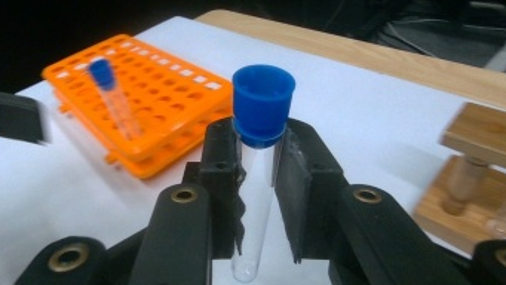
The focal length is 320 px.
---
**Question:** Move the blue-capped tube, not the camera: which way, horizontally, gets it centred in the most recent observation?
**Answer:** right

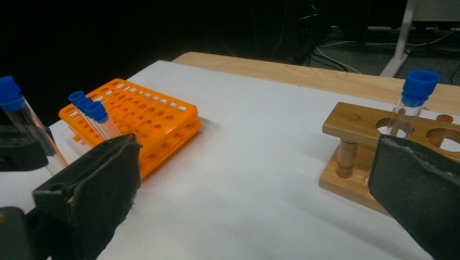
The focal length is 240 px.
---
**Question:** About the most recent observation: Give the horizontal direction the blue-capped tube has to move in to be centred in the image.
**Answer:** right

